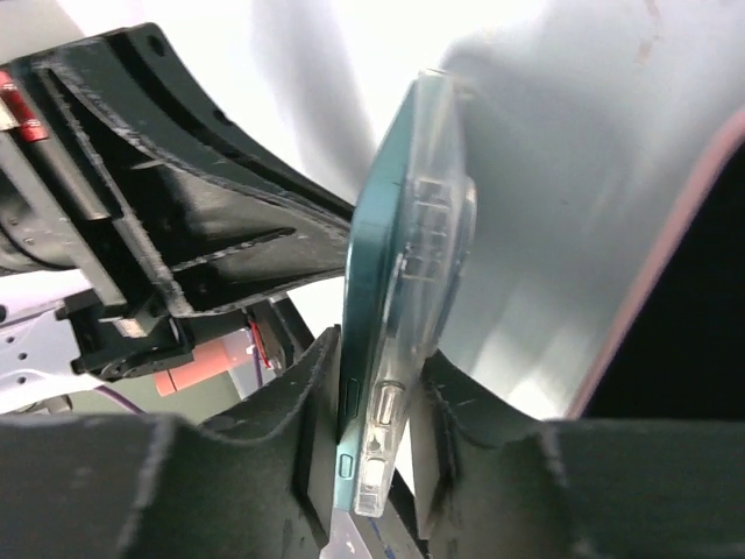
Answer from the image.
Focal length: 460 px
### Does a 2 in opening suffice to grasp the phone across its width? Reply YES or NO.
YES.

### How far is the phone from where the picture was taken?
3.7 in.

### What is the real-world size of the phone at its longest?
4.2 in.

